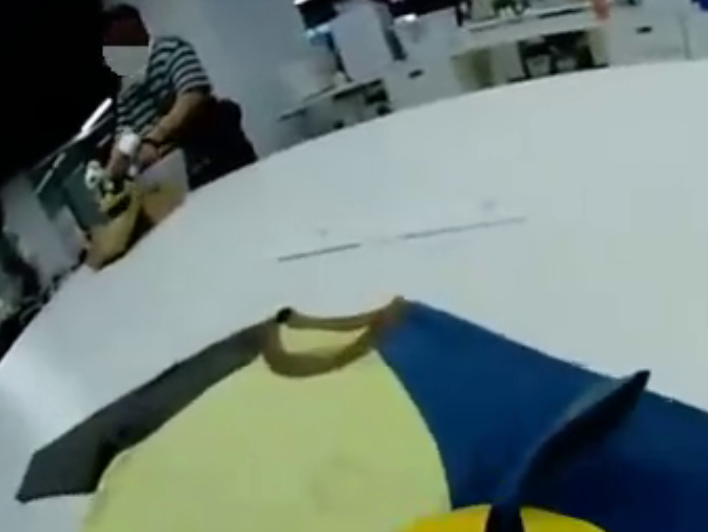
Estimate the distance from the camera to the blue sleeve @ (639, 476). Roughly is fine. -> 14 cm.
i need the depth for the surface at (568, 220)
Roughly is fine. -> 34 cm.
For this image, determine the depth of the surface at (510, 428). Roughly is fine. -> 20 cm.
Can you tell me which is farther away, the surface at (210, 319) or the surface at (168, 396)? -> The surface at (210, 319).
Would you say the surface at (686, 210) lies more than 40 cm from where the camera is? -> No.
Give the depth of the surface at (539, 428) relative to the camera. Roughly is fine. -> 20 cm.
How far is the blue sleeve @ (639, 476) from the surface at (510, 428)? Roughly is fine. -> 7 cm.
